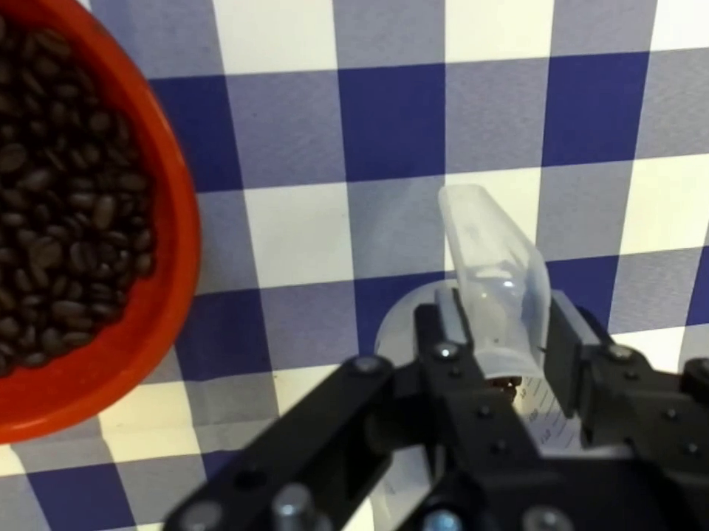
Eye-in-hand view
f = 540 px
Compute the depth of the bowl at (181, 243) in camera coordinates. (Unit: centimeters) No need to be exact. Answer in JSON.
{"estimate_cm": 17}
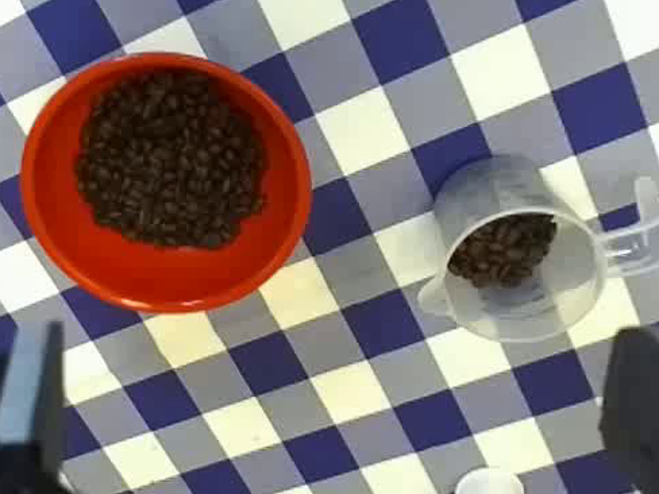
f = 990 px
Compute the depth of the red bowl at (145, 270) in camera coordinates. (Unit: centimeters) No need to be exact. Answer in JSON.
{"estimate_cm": 61}
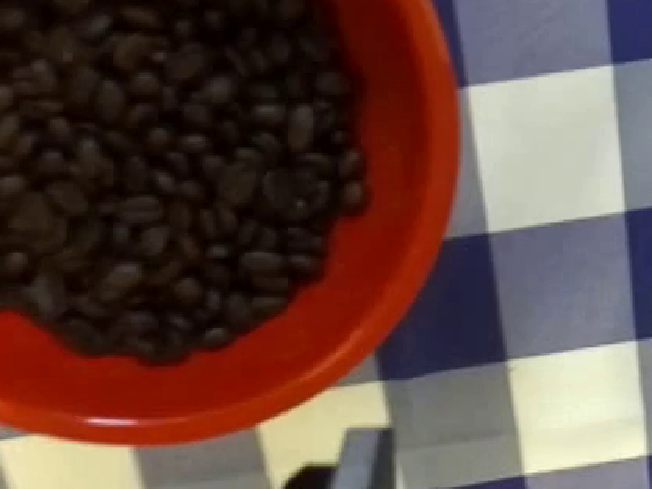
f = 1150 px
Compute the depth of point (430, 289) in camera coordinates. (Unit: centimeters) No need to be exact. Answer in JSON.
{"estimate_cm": 35}
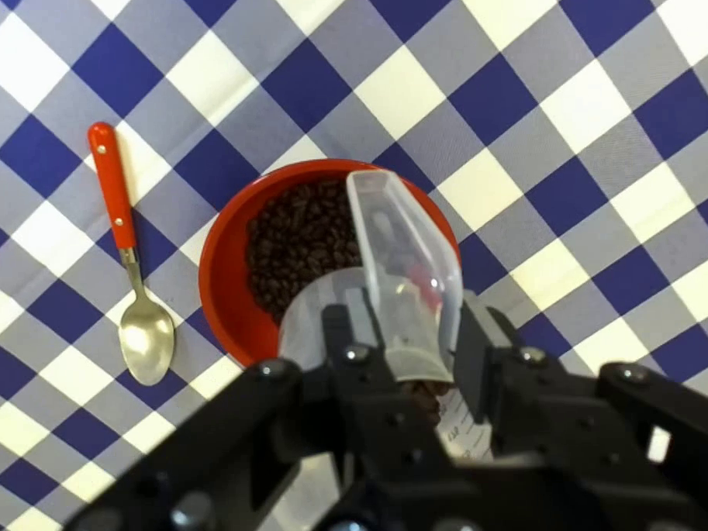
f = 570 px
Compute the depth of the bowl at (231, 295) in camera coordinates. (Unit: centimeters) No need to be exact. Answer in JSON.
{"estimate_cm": 39}
